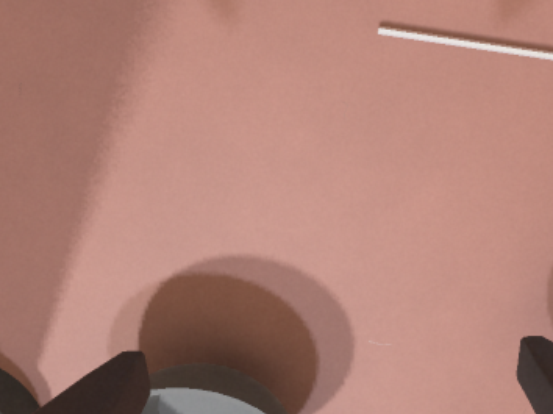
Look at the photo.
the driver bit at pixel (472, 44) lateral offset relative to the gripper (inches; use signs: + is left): -2
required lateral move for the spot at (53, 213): left
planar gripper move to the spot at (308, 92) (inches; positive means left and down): 0, -2
